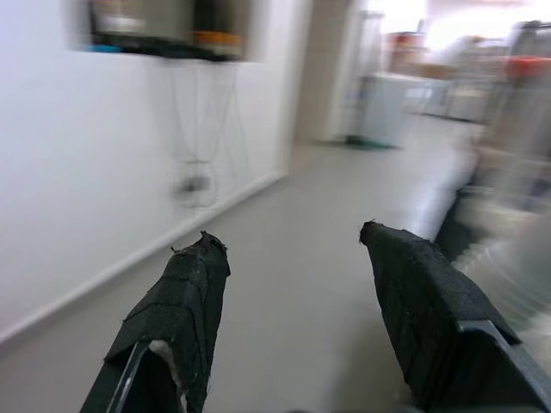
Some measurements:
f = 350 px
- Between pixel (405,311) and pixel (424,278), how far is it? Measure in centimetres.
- 1.0 centimetres
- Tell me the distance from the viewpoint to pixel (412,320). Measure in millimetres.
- 74 millimetres
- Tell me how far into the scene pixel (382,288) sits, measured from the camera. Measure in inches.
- 3.5 inches
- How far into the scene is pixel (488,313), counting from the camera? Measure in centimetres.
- 6.3 centimetres
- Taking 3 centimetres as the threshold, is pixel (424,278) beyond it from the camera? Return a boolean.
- true
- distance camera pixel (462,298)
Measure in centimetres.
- 6.6 centimetres
